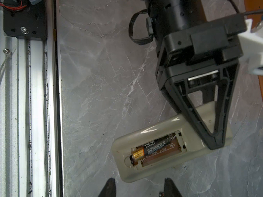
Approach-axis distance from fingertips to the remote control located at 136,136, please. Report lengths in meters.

Roughly 0.053 m ahead of the tips.

